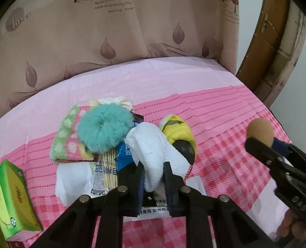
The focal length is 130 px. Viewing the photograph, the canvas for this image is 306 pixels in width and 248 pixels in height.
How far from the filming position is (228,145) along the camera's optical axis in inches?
8.52

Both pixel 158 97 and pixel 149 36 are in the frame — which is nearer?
pixel 158 97

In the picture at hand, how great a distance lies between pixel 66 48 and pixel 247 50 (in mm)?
909

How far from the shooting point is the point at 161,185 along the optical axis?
0.384 feet

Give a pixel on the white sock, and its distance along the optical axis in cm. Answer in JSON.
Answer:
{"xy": [153, 149], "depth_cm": 12.3}

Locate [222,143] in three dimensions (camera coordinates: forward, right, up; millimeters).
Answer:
(217, 135, -38)

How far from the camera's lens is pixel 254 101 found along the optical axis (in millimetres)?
330

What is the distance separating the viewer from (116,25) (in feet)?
0.869

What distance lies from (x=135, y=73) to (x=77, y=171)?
292mm

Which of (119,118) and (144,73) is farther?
(144,73)

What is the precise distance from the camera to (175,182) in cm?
8.5

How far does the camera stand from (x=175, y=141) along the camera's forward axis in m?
0.185

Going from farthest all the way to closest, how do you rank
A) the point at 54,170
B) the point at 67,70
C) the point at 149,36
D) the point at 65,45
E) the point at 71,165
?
the point at 149,36
the point at 67,70
the point at 65,45
the point at 54,170
the point at 71,165

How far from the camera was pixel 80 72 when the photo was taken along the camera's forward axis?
33.3 cm

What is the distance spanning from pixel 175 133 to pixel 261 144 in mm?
122

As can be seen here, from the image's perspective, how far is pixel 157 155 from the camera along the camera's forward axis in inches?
4.72

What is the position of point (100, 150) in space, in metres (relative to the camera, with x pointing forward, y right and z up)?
(0.145, -0.066, -0.033)

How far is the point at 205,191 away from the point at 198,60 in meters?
0.468
